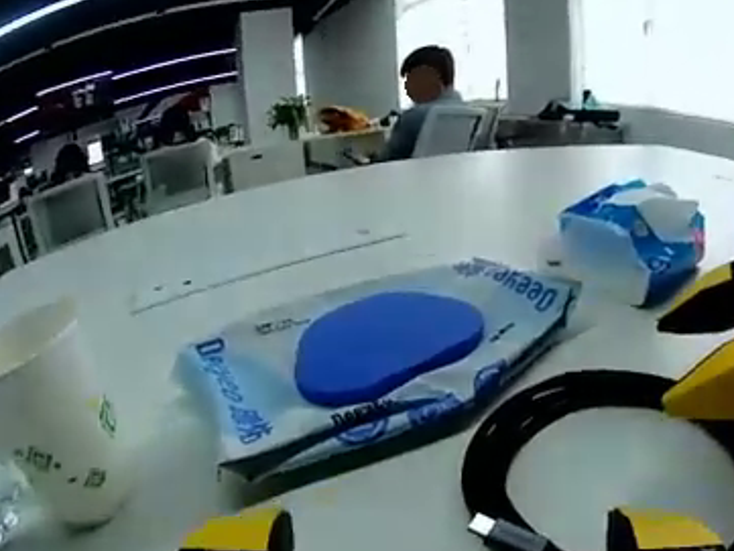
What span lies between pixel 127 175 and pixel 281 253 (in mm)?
2890

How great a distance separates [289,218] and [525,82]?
2.937 meters

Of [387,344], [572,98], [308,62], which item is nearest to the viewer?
[387,344]

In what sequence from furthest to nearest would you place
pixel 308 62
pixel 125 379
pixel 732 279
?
pixel 308 62 > pixel 125 379 > pixel 732 279

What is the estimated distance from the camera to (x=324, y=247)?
45.8cm

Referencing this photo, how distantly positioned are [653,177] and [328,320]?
0.824 metres

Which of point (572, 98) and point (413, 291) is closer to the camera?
point (413, 291)

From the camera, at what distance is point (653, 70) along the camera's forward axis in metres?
1.861

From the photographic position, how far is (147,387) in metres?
0.246

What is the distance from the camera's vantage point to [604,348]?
8.61 inches

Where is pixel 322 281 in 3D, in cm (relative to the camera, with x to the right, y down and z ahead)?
(-3.8, 0.5, 36.8)

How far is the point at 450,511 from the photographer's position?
5.49 inches

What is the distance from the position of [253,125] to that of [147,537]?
5902 millimetres

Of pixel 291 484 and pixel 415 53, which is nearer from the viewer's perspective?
pixel 291 484

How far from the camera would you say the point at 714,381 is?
109 millimetres

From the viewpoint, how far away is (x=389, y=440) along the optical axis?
0.181 m

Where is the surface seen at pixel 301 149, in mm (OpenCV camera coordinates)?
(-535, -977, 3258)

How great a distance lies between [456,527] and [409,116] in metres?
1.545

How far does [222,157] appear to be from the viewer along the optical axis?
298.2cm

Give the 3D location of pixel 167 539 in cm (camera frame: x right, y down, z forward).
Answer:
(-8.8, 10.2, 13.8)

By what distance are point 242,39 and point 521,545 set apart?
20.543ft

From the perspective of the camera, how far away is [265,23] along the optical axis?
5174 mm

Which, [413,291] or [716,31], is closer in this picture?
[413,291]
